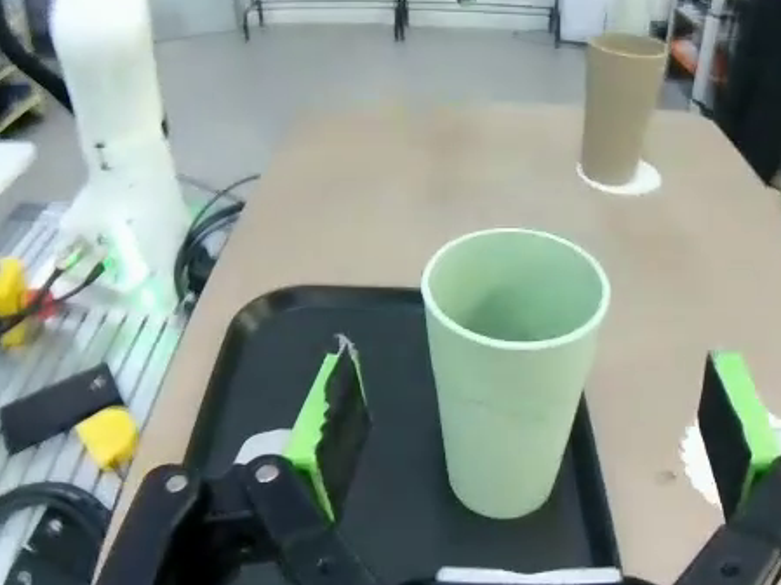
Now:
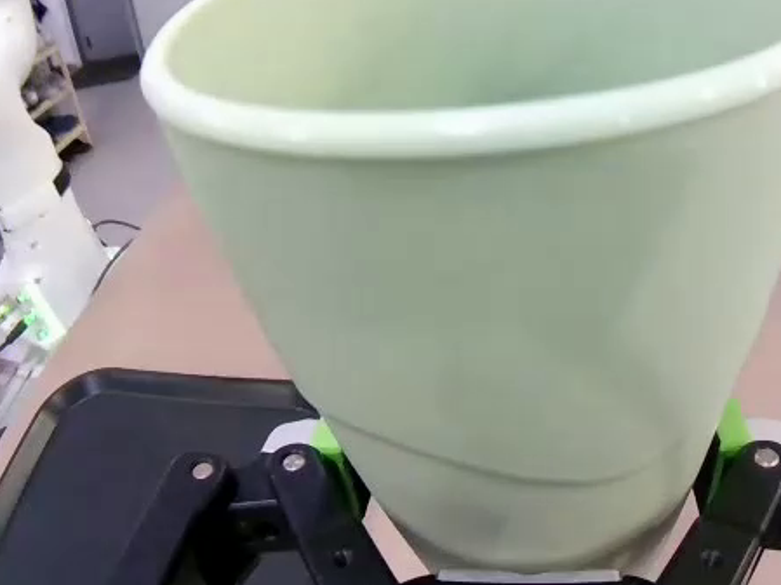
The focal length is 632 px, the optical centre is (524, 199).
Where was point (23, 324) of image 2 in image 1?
[101, 267]
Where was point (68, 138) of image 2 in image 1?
[22, 108]
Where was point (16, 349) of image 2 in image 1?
[89, 292]
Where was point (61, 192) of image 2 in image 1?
[166, 135]
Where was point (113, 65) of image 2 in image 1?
hidden
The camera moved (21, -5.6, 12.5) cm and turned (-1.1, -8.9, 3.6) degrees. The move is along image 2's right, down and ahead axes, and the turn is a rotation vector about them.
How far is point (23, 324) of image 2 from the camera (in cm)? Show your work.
Same point in image 1: (101, 267)
Lens distortion: too large to triangulate
Estimated depth ≈ 58.1 cm
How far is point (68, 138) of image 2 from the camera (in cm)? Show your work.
Same point in image 1: (22, 108)
Lens distortion: too large to triangulate
Estimated depth ≈ 262.5 cm
